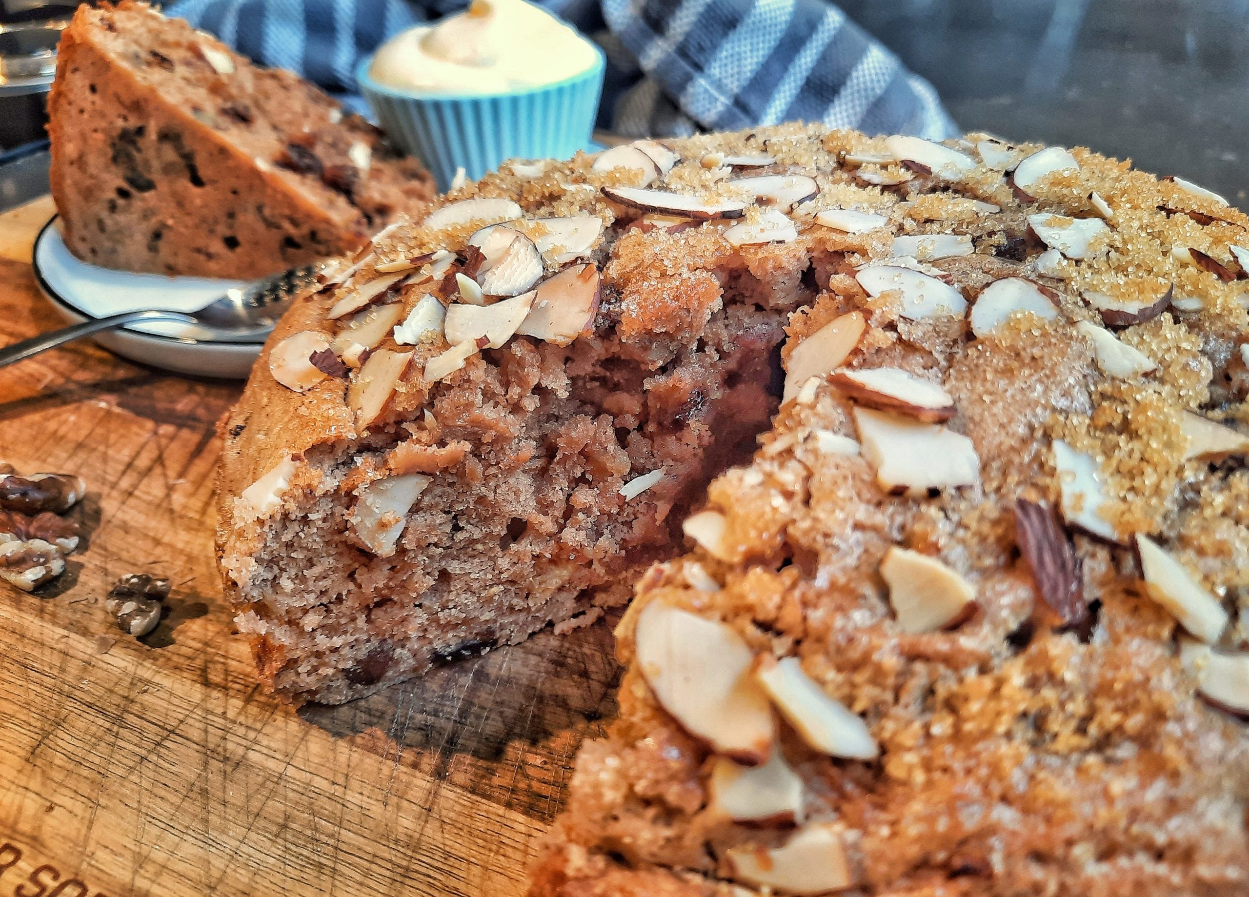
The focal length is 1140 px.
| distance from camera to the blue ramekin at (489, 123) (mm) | 318 |
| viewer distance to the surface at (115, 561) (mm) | 231 |
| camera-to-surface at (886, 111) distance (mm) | 355 |
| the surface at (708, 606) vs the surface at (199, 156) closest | surface at (708, 606) |
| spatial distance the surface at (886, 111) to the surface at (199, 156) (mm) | 203 |
